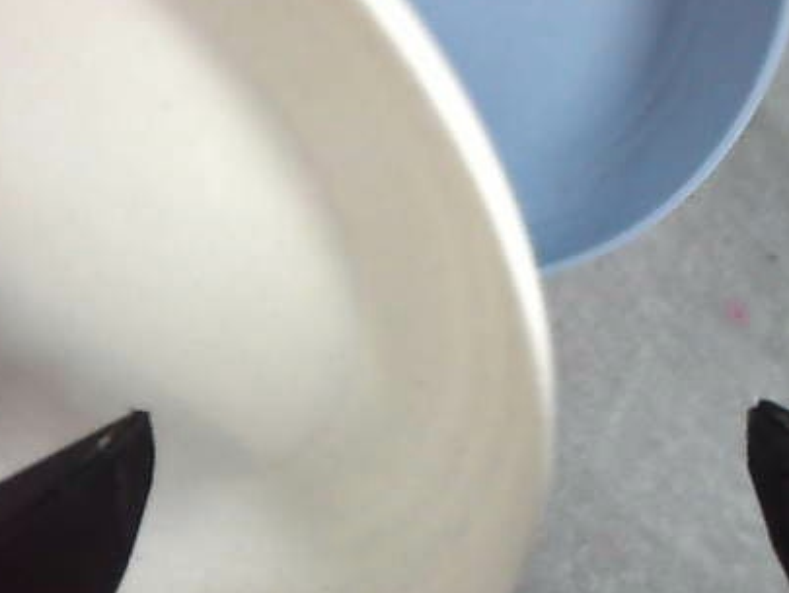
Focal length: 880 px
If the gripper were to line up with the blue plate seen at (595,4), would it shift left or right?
right

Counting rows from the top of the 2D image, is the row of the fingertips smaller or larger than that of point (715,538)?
smaller

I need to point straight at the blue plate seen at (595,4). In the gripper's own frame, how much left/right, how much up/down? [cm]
right 3.6 cm / up 5.3 cm

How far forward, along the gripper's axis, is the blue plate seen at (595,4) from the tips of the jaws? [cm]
11.8 cm

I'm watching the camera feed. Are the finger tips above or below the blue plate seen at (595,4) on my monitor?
below

